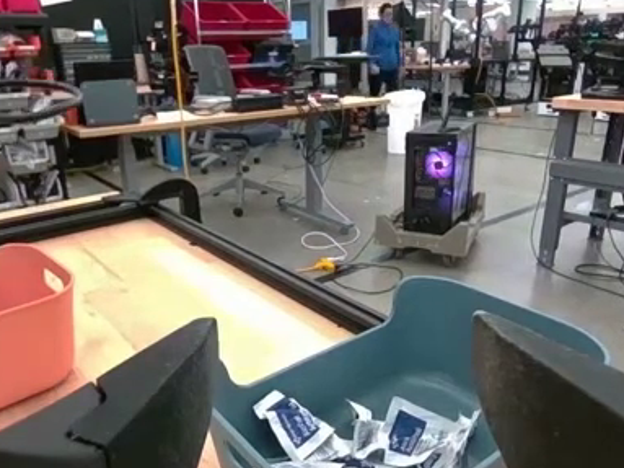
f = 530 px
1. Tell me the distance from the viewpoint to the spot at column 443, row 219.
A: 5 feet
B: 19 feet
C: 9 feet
C
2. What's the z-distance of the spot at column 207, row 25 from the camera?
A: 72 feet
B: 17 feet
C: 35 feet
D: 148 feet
B
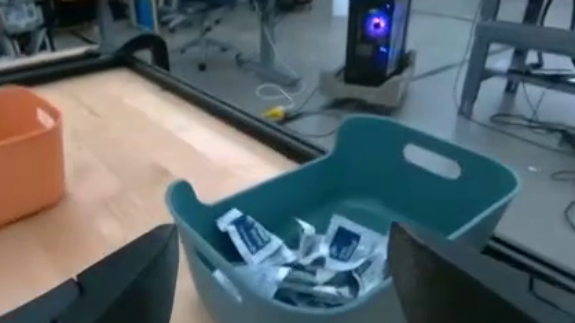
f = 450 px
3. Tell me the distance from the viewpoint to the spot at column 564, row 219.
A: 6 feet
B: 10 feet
A
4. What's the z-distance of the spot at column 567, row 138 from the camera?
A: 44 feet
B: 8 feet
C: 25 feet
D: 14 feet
B
